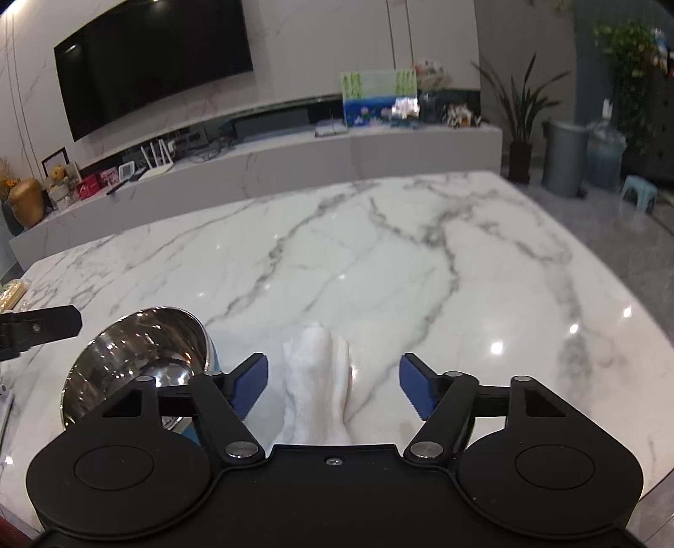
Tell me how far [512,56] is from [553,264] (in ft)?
5.445

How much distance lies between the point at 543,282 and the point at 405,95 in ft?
4.665

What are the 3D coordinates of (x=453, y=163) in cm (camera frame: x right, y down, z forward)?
(55.4, -56.3, 133.1)

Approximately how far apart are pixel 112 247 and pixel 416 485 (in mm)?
642

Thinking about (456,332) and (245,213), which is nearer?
(456,332)

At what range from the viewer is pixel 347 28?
115.2cm

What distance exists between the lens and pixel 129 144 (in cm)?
139.2

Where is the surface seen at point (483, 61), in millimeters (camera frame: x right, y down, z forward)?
(782, -1169, 1221)

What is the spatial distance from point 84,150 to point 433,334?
7.029 feet

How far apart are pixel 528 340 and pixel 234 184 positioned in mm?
1398

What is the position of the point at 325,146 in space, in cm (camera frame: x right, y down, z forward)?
(-4.2, -59.9, 129.2)

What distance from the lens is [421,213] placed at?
0.419m

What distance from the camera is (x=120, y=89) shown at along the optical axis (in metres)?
1.129

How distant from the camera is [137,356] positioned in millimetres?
207

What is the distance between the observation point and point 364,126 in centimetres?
139.7

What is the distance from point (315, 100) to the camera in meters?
1.399

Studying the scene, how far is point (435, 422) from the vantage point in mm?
66

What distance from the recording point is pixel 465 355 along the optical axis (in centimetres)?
22.8

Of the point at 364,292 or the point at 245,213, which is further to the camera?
the point at 245,213

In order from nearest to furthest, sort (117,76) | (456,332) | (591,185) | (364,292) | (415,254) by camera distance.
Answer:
(456,332) → (364,292) → (415,254) → (117,76) → (591,185)

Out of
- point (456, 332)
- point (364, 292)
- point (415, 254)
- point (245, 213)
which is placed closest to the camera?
point (456, 332)

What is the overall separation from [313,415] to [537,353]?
18.2cm

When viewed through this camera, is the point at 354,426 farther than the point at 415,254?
No
